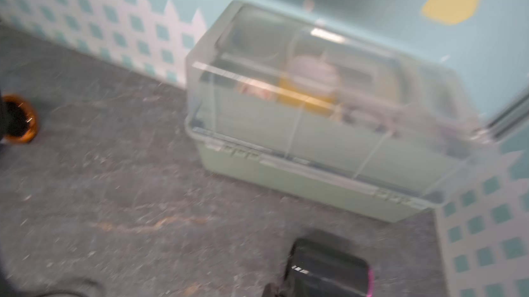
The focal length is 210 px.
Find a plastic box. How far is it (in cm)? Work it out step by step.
Pixel: (314, 108)
Edges: (187, 74), (475, 163)
Size in the image = sqrt((475 - 187)**2 + (163 - 74)**2) = 301 px
Actual size ~ 39.0 cm
Distance = focal length * actual size / size in the image = 210 * 39.0 / 301 = 27.2 cm
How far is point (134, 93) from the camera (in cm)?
48.1
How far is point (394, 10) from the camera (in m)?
0.351
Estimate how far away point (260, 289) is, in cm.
32.8
